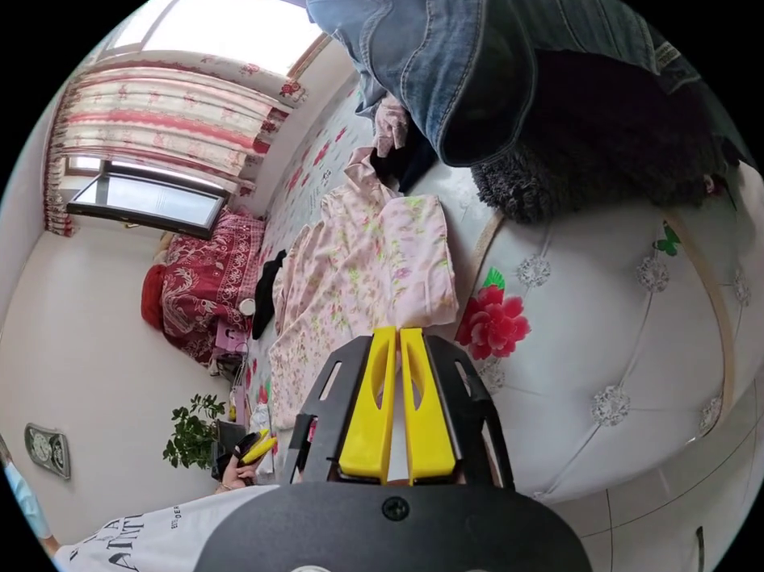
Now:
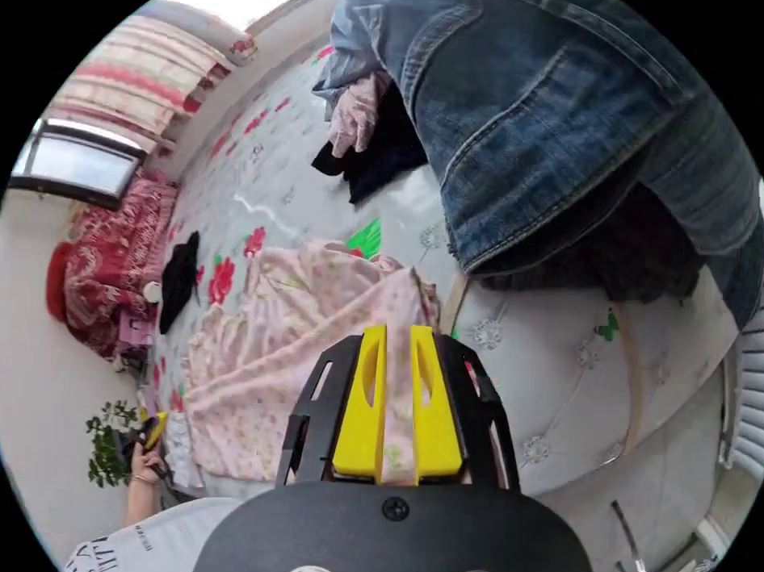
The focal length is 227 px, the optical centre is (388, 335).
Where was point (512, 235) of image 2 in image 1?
[448, 108]
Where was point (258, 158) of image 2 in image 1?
[328, 181]
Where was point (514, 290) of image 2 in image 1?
[550, 217]
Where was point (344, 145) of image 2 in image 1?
[386, 146]
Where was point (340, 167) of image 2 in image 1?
[389, 167]
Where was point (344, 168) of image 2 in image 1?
[392, 167]
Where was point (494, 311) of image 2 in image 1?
[537, 245]
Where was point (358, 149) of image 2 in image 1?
[397, 146]
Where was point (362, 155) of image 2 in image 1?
[401, 151]
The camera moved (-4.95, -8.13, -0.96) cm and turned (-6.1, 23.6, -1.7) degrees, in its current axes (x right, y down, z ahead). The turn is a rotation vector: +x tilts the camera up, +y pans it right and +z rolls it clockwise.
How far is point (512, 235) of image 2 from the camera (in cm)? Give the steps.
In image 1: (448, 108)
Lens distortion: too large to triangulate
Depth by eye ~ 8.3 cm
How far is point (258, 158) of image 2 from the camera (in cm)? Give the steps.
In image 1: (328, 181)
Lens distortion: too large to triangulate
Depth by eye ~ 50.0 cm
